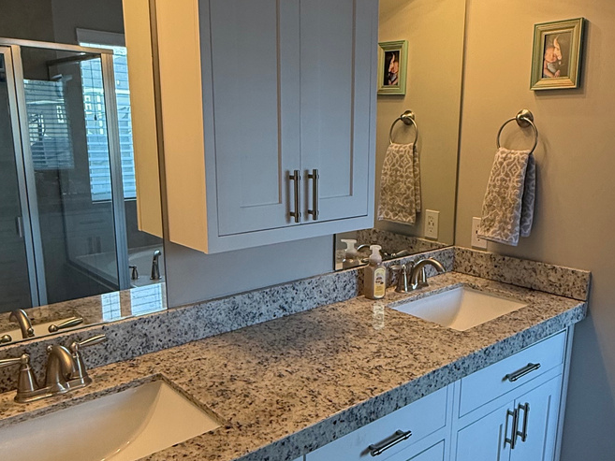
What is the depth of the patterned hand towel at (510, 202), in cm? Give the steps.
Endpoints: (517, 150), (502, 243)
Actual size: about 34.1 cm
Apparent size = sqrt((517 - 502)^2 + (243 - 150)^2) = 94 px
Focal length: about 560 px
Distance from the camera = focal length * actual size / apparent size = 560 * 34.1 / 94 = 203.1 cm
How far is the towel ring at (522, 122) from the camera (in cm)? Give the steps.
Endpoints: (529, 110), (530, 151)
Actual size: about 14.9 cm
Apparent size = sqrt((530 - 529)^2 + (151 - 110)^2) = 41 px
Distance from the camera = focal length * actual size / apparent size = 560 * 14.9 / 41 = 203.5 cm
